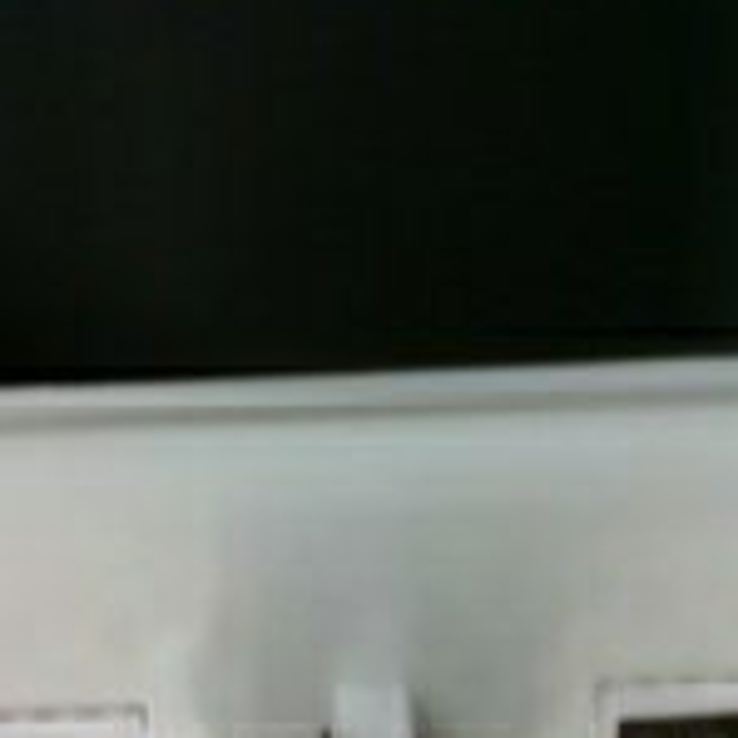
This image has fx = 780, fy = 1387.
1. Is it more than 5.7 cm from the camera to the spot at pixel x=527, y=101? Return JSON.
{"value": true}
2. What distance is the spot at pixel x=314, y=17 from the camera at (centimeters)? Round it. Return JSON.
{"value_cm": 13}
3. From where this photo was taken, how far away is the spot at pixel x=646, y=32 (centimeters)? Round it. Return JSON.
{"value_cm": 12}
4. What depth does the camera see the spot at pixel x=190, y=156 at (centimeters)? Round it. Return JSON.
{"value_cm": 13}
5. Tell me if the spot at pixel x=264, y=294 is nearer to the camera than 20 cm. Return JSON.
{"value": true}
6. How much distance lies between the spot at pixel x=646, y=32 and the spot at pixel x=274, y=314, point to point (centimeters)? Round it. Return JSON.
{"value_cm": 6}
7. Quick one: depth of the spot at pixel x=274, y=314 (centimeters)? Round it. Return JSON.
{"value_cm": 14}
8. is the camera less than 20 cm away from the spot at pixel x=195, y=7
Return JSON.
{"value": true}
